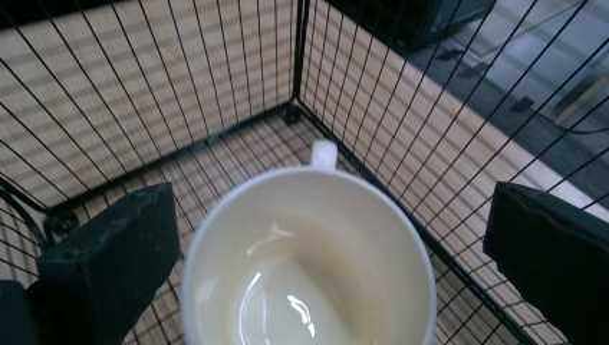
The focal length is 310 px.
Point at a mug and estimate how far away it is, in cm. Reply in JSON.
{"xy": [303, 219], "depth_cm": 14.5}
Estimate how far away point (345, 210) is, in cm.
13.5
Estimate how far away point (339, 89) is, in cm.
29.4
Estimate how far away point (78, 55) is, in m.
0.295
